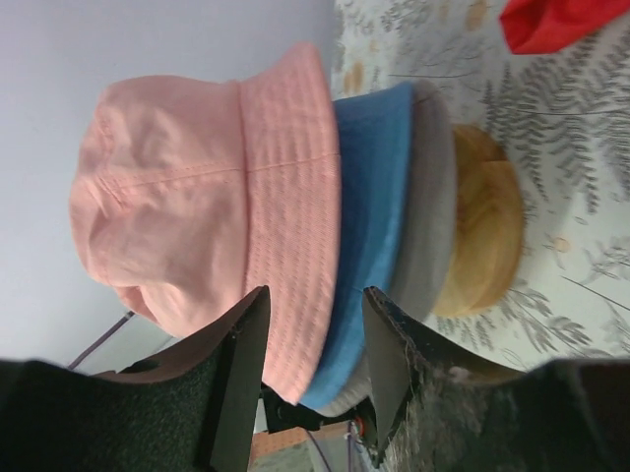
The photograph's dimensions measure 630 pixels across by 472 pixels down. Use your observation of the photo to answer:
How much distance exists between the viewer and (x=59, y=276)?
700 mm

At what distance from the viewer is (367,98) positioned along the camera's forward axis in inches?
8.78

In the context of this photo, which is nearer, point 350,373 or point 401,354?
point 401,354

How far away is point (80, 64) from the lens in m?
0.558

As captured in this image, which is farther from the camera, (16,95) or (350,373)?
(16,95)

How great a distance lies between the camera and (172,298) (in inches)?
8.22

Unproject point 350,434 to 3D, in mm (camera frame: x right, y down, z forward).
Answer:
(56, 335, 662)

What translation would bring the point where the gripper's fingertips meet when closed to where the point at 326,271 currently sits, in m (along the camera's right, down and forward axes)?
(0.004, -0.003, 0.040)

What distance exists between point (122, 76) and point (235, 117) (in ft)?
1.599

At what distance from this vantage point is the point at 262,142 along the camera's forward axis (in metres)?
0.197

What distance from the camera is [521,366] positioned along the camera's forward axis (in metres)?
0.260

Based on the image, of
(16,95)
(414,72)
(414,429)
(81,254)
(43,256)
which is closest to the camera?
(414,429)

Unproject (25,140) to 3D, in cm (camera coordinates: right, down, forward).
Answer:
(-45.0, -15.4, 58.4)

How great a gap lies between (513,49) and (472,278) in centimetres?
14.4

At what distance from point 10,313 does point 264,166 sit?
2.531ft

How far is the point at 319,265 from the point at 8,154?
0.640 m

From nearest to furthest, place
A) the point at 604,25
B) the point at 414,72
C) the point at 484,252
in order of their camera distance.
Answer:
the point at 604,25 < the point at 484,252 < the point at 414,72

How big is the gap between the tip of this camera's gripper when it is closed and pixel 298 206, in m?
0.054

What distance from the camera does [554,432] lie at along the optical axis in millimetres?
33

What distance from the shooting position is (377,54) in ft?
1.413

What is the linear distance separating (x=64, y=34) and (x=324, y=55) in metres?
0.382

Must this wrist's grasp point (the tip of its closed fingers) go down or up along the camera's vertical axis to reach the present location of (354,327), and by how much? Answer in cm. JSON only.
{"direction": "down", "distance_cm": 2.7}

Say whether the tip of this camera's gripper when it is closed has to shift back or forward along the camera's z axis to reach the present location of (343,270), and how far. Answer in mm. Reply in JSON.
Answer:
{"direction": "forward", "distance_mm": 50}

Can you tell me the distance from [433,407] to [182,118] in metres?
0.191

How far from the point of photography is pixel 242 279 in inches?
8.05

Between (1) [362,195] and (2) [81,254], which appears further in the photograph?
(2) [81,254]

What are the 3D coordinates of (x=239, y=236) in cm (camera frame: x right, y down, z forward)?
(-4.1, -0.2, 19.9)
